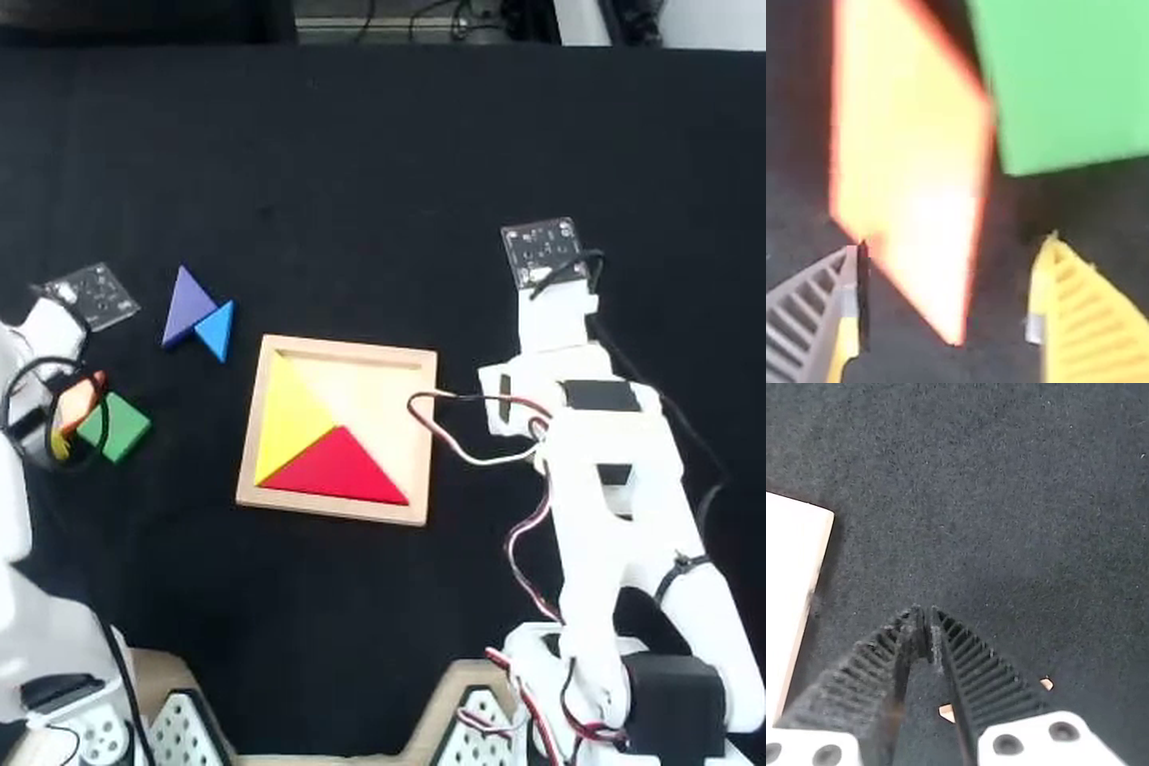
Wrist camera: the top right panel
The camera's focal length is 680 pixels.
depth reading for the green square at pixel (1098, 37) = 10.9 cm
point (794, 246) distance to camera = 13.1 cm
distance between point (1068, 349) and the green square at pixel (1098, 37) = 4.8 cm
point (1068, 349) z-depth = 10.1 cm
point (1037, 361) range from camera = 14.0 cm
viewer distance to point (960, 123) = 11.7 cm
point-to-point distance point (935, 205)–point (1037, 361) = 4.0 cm
